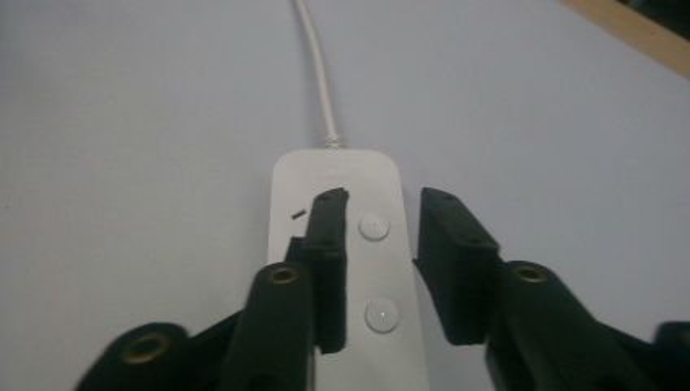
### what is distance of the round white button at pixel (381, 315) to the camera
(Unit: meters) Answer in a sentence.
The z-distance from the camera to the round white button at pixel (381, 315) is 0.152 m.

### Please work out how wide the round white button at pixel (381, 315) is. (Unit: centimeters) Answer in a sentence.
In reality, the round white button at pixel (381, 315) is 1.5 cm wide.

